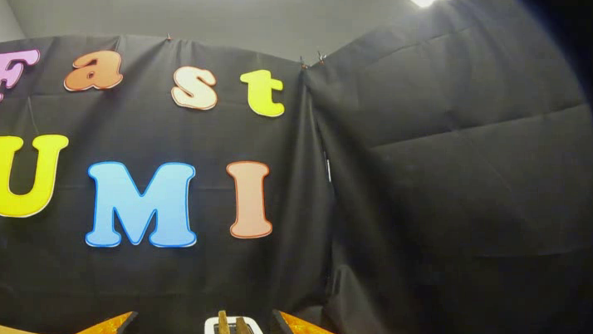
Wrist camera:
The camera depth at pixel (262, 49) is 1.69 m.
Pixel (316, 279) lies at roughly 1.00 m from the camera.
Measured from the camera, pixel (301, 139) is 1.20 m away.
Along the camera's viewing axis, pixel (21, 278) is 0.42 m out.
The distance between the camera and pixel (386, 202) comes out to 0.91 m.
Given pixel (247, 205) and pixel (370, 56), the farther one from the lens is pixel (370, 56).
